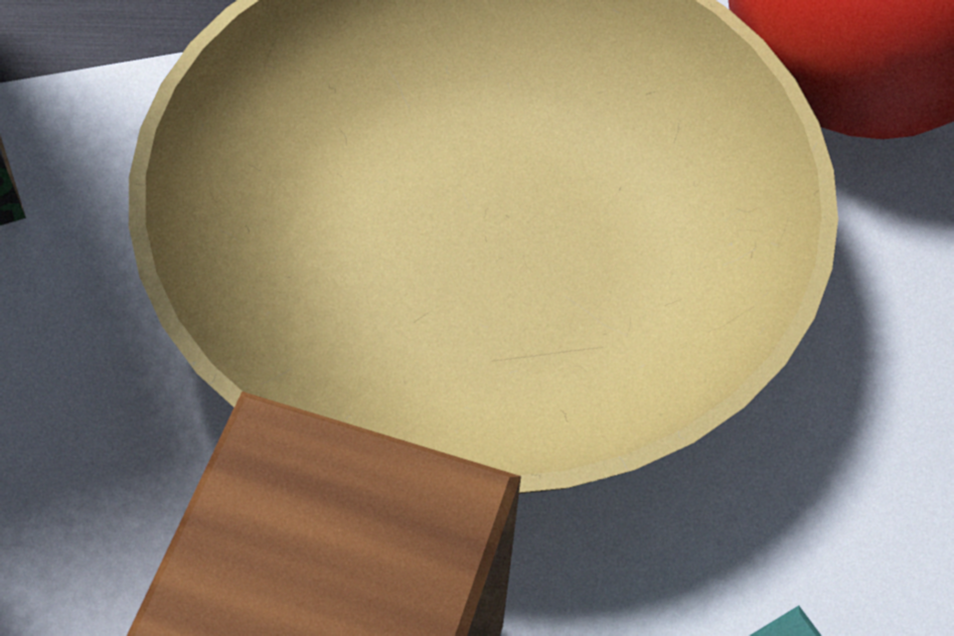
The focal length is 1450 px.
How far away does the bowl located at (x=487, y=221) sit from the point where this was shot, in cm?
Approx. 29.4 cm
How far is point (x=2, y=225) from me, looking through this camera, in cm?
Approx. 29.4 cm
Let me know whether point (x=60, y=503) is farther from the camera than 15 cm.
Yes
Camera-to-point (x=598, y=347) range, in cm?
Approx. 27.9 cm
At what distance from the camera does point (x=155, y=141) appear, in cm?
Approx. 27.0 cm
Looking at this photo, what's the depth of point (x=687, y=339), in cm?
Approx. 27.4 cm
